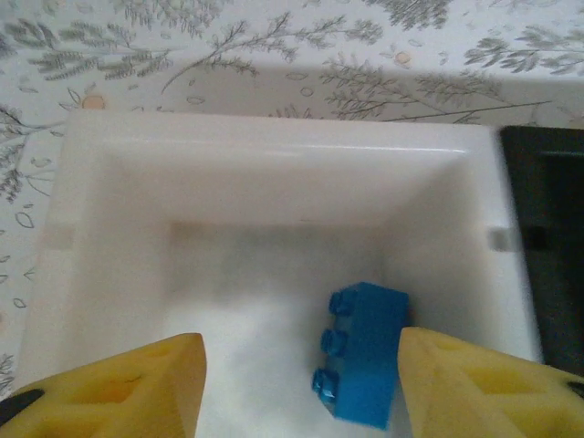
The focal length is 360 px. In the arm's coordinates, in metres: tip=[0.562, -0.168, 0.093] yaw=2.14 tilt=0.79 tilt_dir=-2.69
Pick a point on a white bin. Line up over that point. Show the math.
White bin: pixel (213, 225)
Spot straight below the gripper: (284, 347)
Offset right in the image ≈ -0.033 m
Offset up in the image ≈ 0.054 m
Image right, in the arm's axes = (cos(yaw), sin(yaw)) = (cos(2.14), sin(2.14)) = (-0.539, 0.842)
Image up, in the arm's axes = (-sin(yaw), cos(yaw)) = (-0.842, -0.539)
Move = offset right × image right + offset up × image up = -0.033 × (-0.539, 0.842) + 0.054 × (-0.842, -0.539) = (-0.028, -0.057) m
New position = tip + move = (0.562, -0.168) + (-0.028, -0.057) = (0.534, -0.225) m
Distance to move = √((-0.028)² + (-0.057)²) = 0.064 m
Lined up already (within 0.02 m)? 0.064 ≥ 0.02, so no
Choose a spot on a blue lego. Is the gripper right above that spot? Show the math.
Blue lego: pixel (353, 385)
Spot straight below the gripper: (284, 347)
Offset right in the image ≈ 0.021 m
Offset up in the image ≈ -0.012 m
Image right, in the arm's axes = (cos(yaw), sin(yaw)) = (cos(2.14), sin(2.14)) = (-0.539, 0.842)
Image up, in the arm's axes = (-sin(yaw), cos(yaw)) = (-0.842, -0.539)
Move = offset right × image right + offset up × image up = 0.021 × (-0.539, 0.842) + (-0.012) × (-0.842, -0.539) = (-0.001, 0.024) m
New position = tip + move = (0.562, -0.168) + (-0.001, 0.024) = (0.561, -0.144) m
Distance to move = √((-0.001)² + 0.024²) = 0.024 m
Lined up (within 0.02 m)? 0.024 ≥ 0.02, so no
